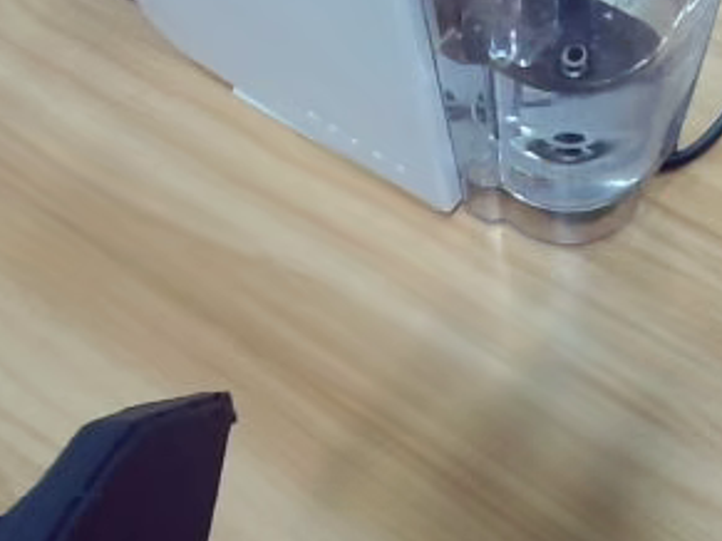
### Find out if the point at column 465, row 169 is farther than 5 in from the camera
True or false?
true

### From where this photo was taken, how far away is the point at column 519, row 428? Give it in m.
approx. 0.28 m

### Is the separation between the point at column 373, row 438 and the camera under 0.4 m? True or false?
true

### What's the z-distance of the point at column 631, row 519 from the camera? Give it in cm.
approx. 25 cm

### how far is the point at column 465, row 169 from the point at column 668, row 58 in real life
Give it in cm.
approx. 9 cm

